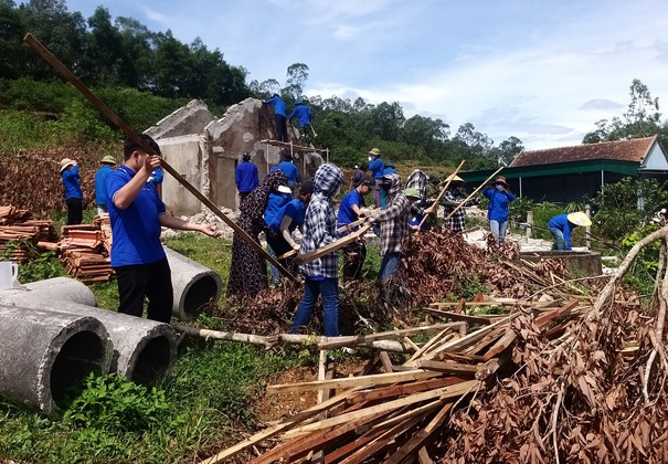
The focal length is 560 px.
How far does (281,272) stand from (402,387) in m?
2.99

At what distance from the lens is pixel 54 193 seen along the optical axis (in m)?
14.8

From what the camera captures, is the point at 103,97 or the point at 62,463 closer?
the point at 62,463

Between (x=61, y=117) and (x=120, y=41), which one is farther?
(x=120, y=41)

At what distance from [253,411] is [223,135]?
38.8ft

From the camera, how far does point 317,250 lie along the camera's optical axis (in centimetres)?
485

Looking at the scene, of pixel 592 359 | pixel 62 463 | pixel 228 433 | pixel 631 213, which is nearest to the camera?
pixel 592 359

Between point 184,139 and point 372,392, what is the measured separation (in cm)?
1317

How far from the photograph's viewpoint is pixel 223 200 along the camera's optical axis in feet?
49.7

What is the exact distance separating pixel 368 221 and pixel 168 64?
4761 cm

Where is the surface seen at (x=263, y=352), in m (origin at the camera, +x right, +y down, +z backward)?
(-0.61, 1.05, -4.91)

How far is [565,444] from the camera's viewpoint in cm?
243

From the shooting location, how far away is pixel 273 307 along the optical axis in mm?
5501

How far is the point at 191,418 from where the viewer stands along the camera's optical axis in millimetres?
3630

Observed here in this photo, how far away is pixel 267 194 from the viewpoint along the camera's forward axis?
654 centimetres

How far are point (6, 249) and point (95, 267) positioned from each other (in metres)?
1.55

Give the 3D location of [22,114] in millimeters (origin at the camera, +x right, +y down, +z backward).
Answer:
(-15897, -6002, -29066)

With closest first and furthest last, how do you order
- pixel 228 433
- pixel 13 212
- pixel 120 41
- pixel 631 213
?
1. pixel 228 433
2. pixel 13 212
3. pixel 631 213
4. pixel 120 41

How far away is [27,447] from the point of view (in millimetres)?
3117

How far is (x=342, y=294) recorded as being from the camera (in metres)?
5.64

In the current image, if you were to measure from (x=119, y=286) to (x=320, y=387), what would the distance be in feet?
6.58

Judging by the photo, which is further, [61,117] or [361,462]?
[61,117]

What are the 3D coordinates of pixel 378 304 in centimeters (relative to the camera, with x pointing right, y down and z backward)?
(45, 74, -576)
